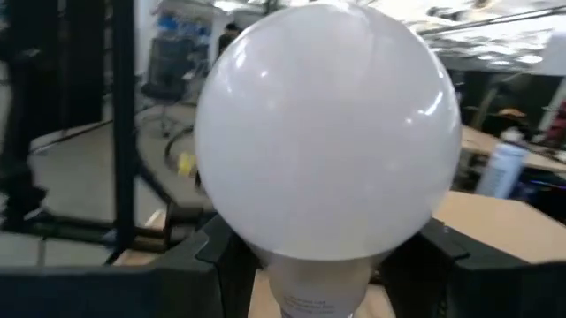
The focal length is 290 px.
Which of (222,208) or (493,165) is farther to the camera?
(493,165)

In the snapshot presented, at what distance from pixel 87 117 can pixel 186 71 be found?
1.294m

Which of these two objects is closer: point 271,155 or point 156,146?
point 271,155

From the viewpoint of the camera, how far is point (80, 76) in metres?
3.055

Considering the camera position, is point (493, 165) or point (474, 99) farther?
point (474, 99)

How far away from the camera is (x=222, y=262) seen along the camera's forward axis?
64 millimetres

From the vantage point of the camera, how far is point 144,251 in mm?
674

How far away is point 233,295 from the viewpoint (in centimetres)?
7.4

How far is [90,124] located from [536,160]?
4.478 metres

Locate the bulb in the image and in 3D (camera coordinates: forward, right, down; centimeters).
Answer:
[327,132], at (5.2, 0.9, -0.4)

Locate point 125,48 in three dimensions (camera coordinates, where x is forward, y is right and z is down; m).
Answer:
(0.521, -0.287, -0.201)

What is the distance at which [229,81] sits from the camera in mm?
56

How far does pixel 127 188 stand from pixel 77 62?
3.149 metres

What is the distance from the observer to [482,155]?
2034 mm

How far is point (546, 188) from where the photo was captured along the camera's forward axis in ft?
7.949

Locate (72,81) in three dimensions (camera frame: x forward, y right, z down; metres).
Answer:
(2.987, -2.201, -0.800)

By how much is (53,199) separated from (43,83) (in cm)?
140.3

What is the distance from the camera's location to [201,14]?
4202mm
